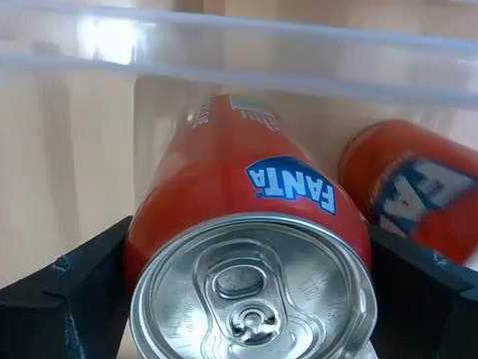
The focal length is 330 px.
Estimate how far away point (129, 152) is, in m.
0.230
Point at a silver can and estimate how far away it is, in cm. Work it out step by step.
Position in the image: (254, 290)
Edge pixels: (137, 286), (371, 286)
Apparent size = 371 − 137 = 234 px
True size ≈ 5.1 cm
Depth = focal length × true size ÷ apparent size = 330 × 5.1 ÷ 234 = 7.2 cm
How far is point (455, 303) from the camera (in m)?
0.062
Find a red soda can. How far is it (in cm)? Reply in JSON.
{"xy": [248, 237], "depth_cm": 6.7}
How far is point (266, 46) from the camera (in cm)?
20.5
